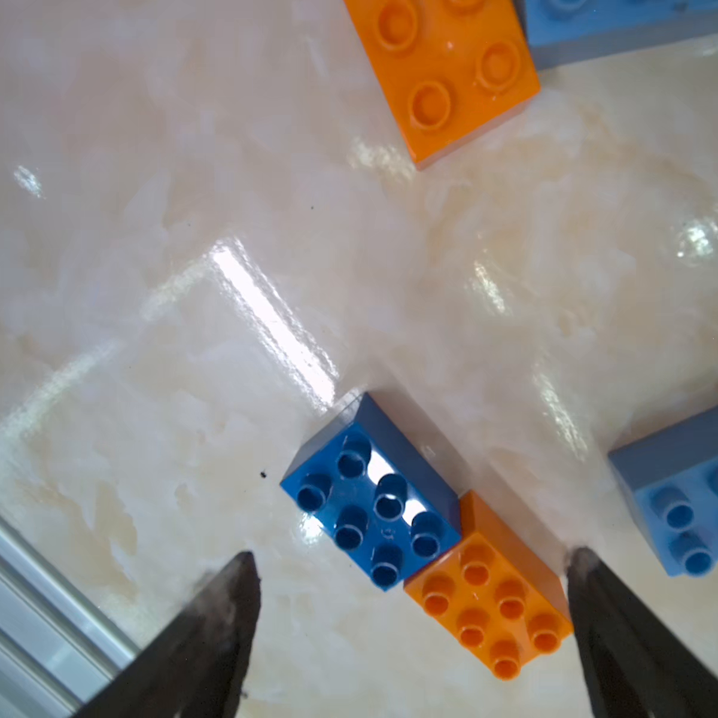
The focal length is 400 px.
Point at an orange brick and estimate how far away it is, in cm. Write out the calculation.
Location: (487, 589)
Edges: (449, 551), (550, 652)
Span in the image = √((550 − 449)² + (652 − 551)²) = 143 px
Real span ≈ 4.5 cm
Distance = focal length × real span / span in the image = 400 × 4.5 / 143 = 12.6 cm
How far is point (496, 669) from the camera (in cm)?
13.1
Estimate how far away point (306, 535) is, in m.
0.15
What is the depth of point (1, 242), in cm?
12.2
